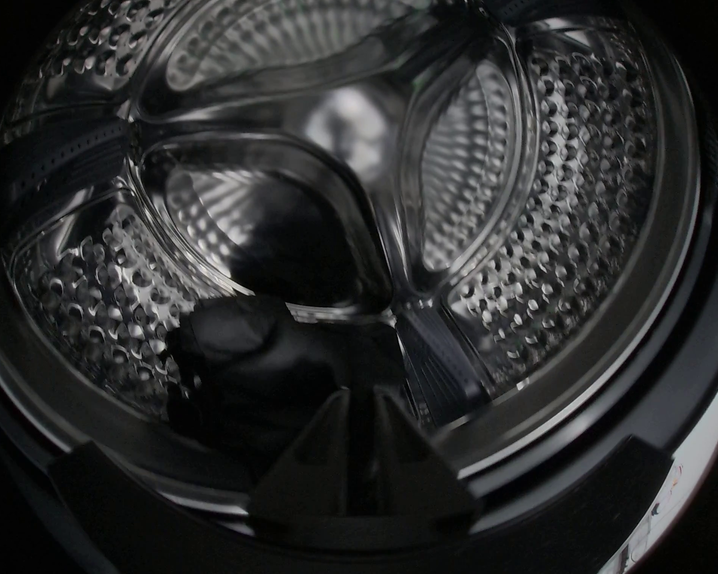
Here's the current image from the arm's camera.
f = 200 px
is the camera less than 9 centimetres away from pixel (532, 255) No.
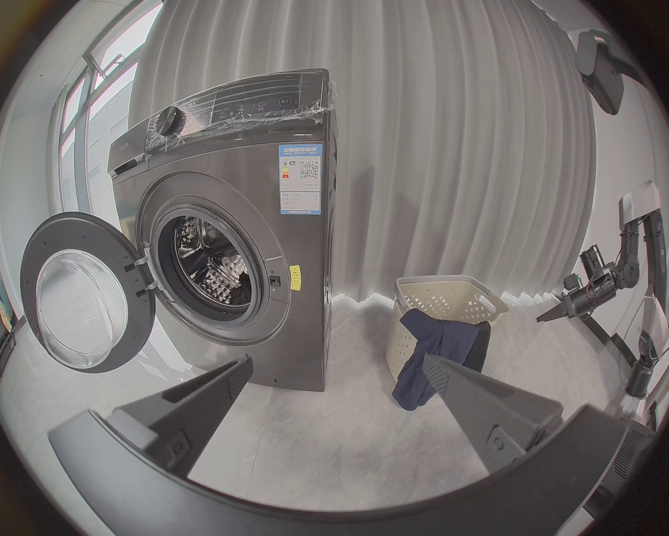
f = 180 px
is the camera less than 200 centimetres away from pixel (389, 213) Yes.
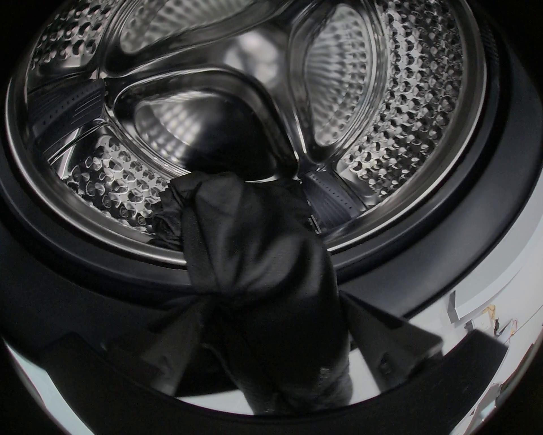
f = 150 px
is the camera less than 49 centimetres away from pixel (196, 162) Yes.
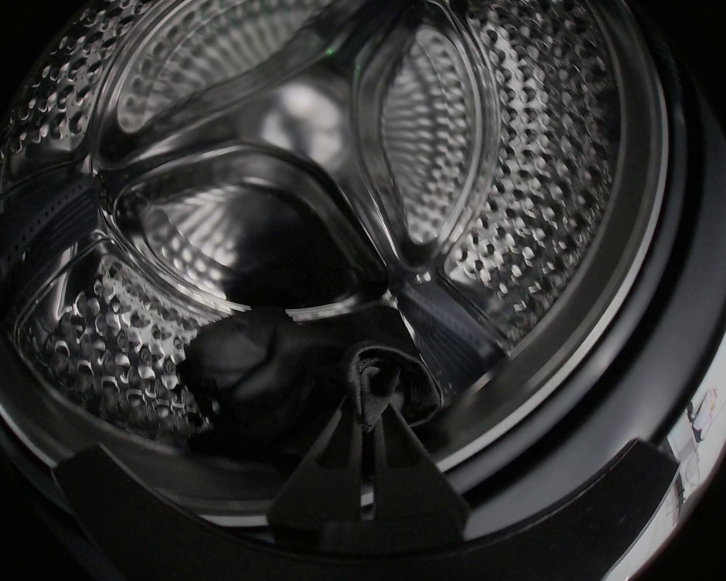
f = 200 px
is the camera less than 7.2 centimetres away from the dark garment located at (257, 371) No.
